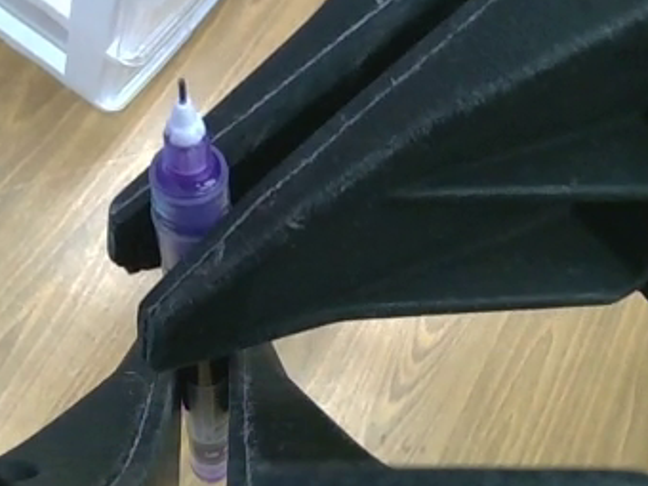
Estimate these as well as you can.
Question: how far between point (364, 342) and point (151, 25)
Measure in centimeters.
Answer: Approximately 22.6 cm.

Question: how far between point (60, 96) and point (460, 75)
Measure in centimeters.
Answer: Approximately 39.4 cm.

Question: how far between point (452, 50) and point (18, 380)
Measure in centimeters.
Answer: Approximately 36.5 cm.

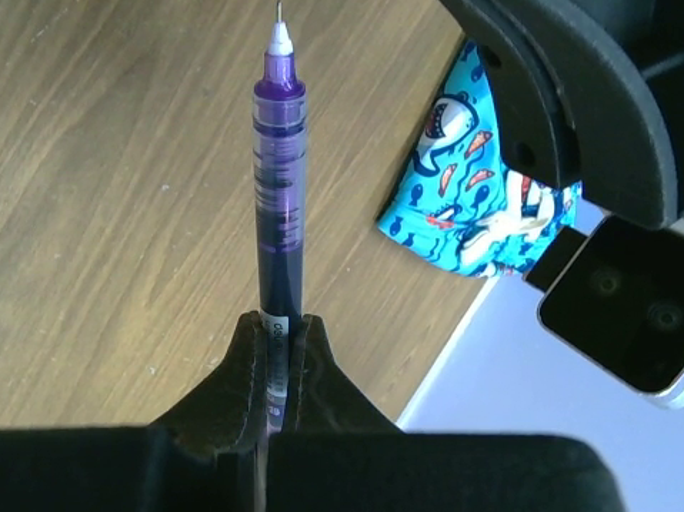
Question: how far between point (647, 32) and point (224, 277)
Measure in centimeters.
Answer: Approximately 23.5 cm.

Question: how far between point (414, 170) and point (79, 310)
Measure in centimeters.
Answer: Approximately 22.2 cm.

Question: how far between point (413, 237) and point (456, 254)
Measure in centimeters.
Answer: Approximately 6.8 cm.

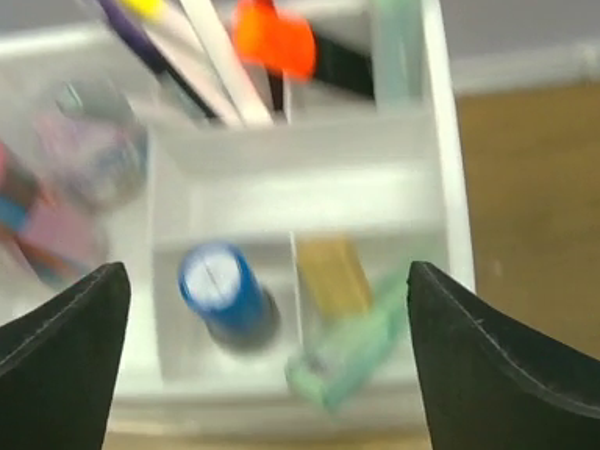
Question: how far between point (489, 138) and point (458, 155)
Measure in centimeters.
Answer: Approximately 31.0 cm.

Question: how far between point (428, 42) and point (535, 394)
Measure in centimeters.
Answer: Approximately 21.5 cm.

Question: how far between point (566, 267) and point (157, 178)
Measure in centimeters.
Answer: Approximately 34.3 cm.

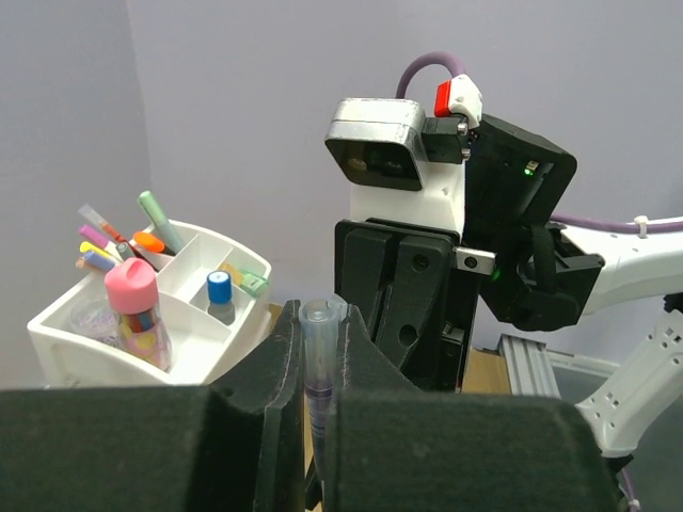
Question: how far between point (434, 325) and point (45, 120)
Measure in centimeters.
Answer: Approximately 59.8 cm.

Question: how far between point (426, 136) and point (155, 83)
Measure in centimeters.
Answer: Approximately 68.1 cm.

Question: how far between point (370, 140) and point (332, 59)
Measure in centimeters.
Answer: Approximately 53.0 cm.

